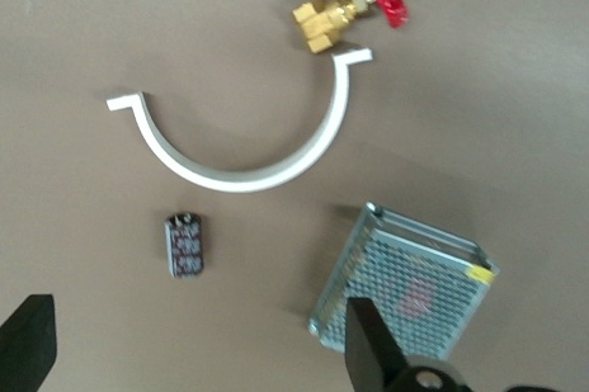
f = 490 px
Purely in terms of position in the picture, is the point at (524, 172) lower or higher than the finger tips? higher
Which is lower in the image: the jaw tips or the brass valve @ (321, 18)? the jaw tips
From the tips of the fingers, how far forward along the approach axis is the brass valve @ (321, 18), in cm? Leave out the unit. 19.2
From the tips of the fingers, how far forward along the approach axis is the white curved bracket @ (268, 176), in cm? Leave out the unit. 22.1
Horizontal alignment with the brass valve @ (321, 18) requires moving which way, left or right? right
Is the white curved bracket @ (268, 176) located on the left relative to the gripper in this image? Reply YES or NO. NO
